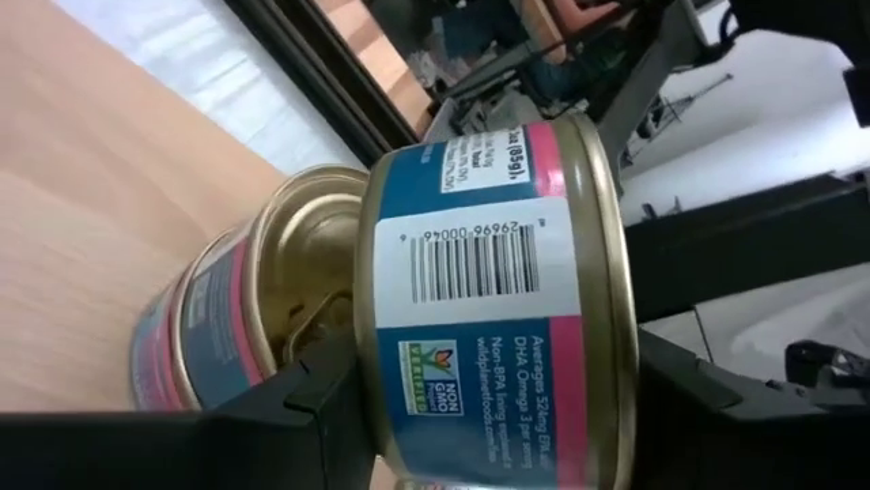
1. tool tip to the blue-and-pink tin at column 496, row 274, distance please
Measure in mm. Just the number.
39
